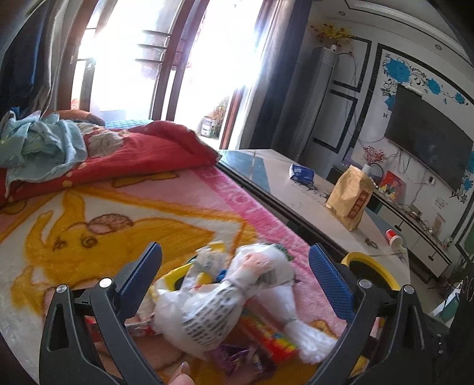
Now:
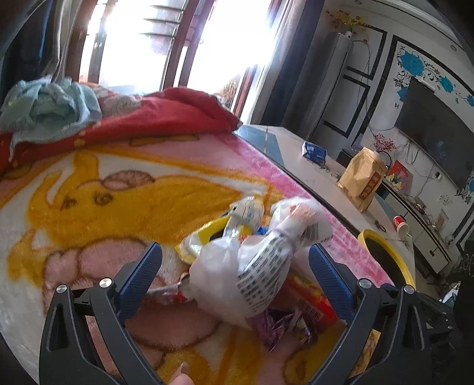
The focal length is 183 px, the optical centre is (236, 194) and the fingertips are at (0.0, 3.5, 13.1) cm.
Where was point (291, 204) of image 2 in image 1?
[250, 251]
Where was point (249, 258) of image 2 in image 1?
[197, 307]
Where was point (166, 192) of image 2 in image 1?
[142, 235]
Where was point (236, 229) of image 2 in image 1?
[197, 275]
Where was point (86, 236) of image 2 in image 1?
[75, 275]
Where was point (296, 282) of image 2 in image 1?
[250, 324]
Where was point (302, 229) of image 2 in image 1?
[254, 278]
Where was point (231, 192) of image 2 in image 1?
[203, 232]
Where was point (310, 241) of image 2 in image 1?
[267, 283]
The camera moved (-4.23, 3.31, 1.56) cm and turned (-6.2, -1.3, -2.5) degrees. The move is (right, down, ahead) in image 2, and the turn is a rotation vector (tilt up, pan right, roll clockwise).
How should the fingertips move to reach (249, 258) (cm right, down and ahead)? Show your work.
Match in image 1: (197, 307)
Lens distortion: too large to triangulate
Depth ≈ 11.9 cm
Right of the camera ≈ 0.9 cm
Down from the camera ≈ 4.4 cm
Offset = (right, down, depth) - fingertips = (0.9, 4.4, 11.9) - (0.0, 3.5, 13.1) = (0.9, 0.9, -1.2) cm
Between the fingers? yes
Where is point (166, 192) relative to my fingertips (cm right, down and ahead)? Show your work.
Match in image 1: (142, 235)
Lens distortion: too large to triangulate
Depth ≈ 24.0 cm
Right of the camera ≈ -9.7 cm
Down from the camera ≈ -0.4 cm
Offset = (right, down, depth) - fingertips = (-9.7, -0.4, 24.0) - (0.0, 3.5, 13.1) = (-9.7, -3.9, 10.9) cm
Between the fingers? no
